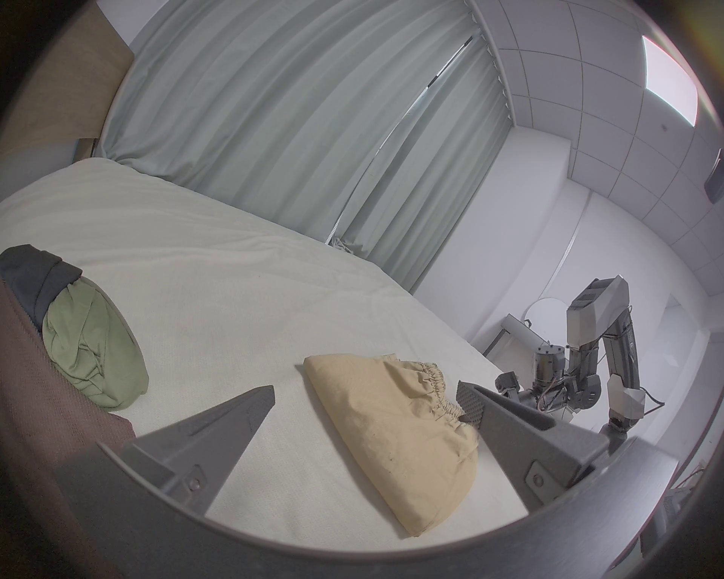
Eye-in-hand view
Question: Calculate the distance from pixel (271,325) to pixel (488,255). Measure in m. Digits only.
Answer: 2.29

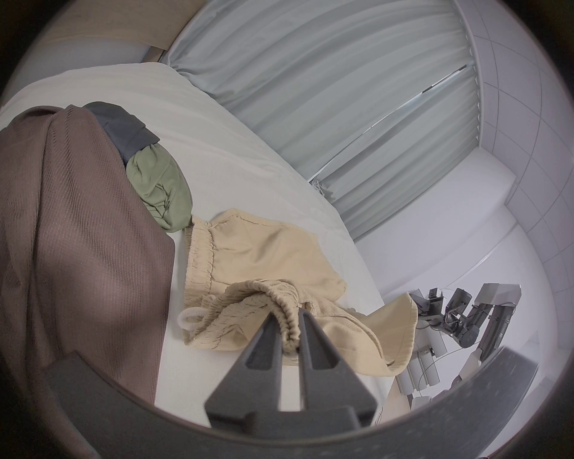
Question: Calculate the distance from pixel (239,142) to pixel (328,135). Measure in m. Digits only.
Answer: 0.81

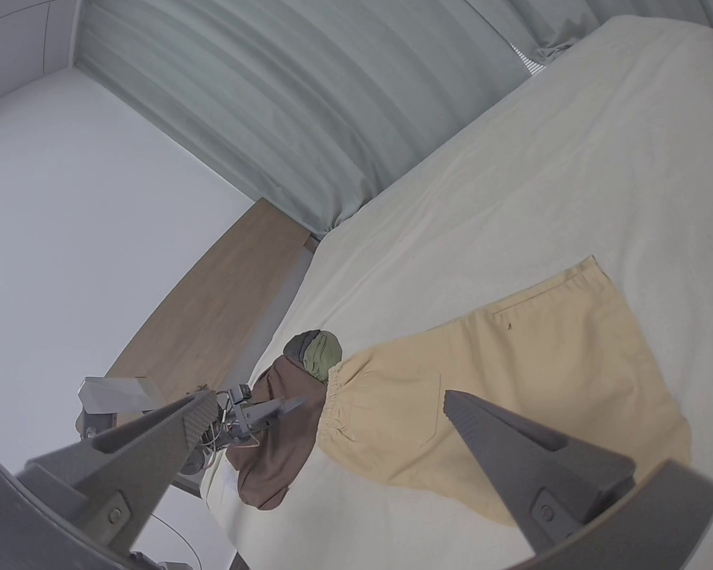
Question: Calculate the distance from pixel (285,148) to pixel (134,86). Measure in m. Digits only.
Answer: 1.16

